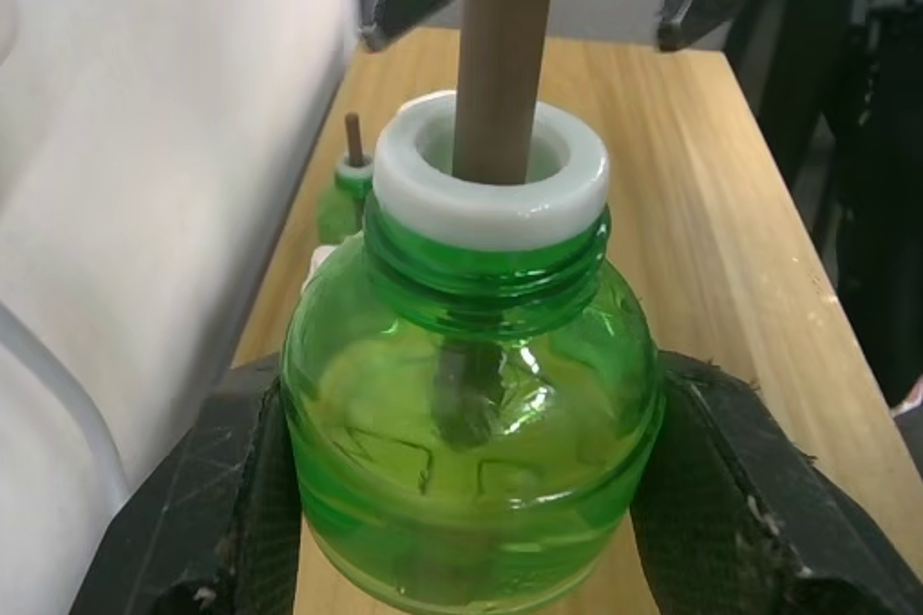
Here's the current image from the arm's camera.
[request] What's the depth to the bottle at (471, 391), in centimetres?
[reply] Close to 7.0 cm.
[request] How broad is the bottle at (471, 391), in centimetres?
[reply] 3.9 cm
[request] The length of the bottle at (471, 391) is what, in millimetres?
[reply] About 58 mm.
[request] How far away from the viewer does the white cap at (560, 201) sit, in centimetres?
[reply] It's roughly 6.2 cm from the lens.
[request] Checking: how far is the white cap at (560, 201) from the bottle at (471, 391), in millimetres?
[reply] It comes to 20 mm.
